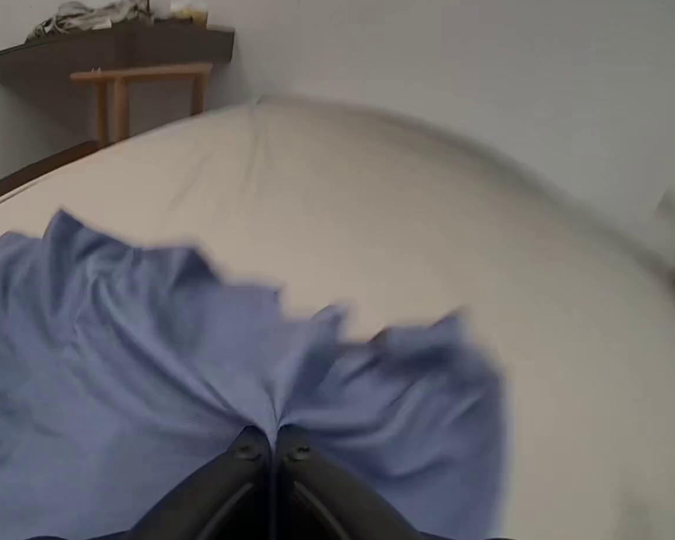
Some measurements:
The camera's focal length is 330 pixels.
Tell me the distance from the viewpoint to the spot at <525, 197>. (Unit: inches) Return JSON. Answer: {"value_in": 36.1}
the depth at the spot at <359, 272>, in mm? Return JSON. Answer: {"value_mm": 328}
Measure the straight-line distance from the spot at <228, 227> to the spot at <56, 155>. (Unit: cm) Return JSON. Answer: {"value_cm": 180.1}
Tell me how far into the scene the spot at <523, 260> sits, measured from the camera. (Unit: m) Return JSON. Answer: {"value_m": 0.497}
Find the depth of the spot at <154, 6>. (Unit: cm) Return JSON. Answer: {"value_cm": 105.9}
